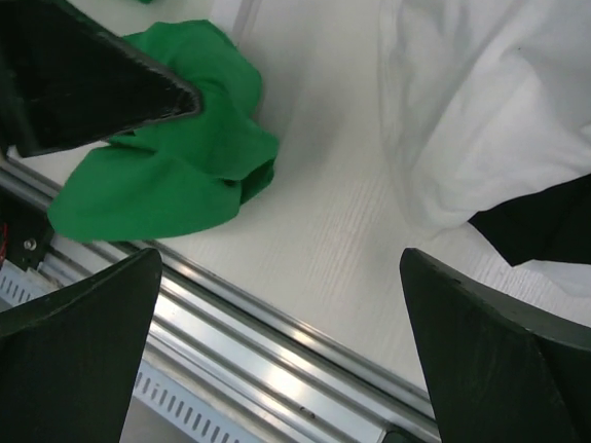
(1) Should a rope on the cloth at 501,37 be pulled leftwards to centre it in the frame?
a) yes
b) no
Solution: a
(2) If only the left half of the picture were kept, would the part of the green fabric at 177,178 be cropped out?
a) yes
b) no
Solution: b
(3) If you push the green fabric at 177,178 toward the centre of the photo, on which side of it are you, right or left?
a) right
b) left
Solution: b
